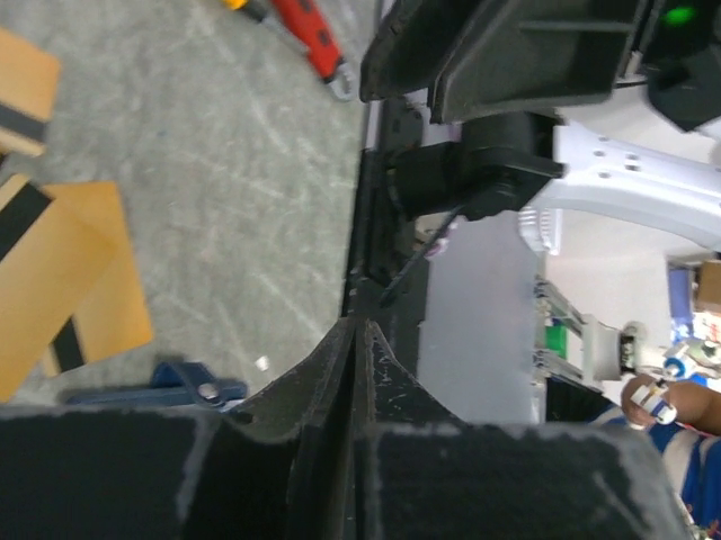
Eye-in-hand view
Q: How far away from the viewer does the spot at <399, 149> sit (inches)? Say it as you would aloud.
A: eighteen inches
Q: What is the distance between the camera and the spot at <617, 47> (inches)? Say it as you would aloud.
A: six inches
Q: What depth does the camera see the spot at <603, 137> at (inches)? Say it as you would aloud.
A: fifteen inches
Q: What depth would a depth sensor at the camera report for the spot at <295, 303> (inches)? Say it as you would aloud.
A: fourteen inches
Q: Give me the range from the camera to the spot at <616, 275>. Answer in inches. Say it as you would aloud.
A: ninety inches
Q: depth from camera for the spot at <582, 420>
Answer in inches. Say it as you would aloud.
A: thirty-nine inches
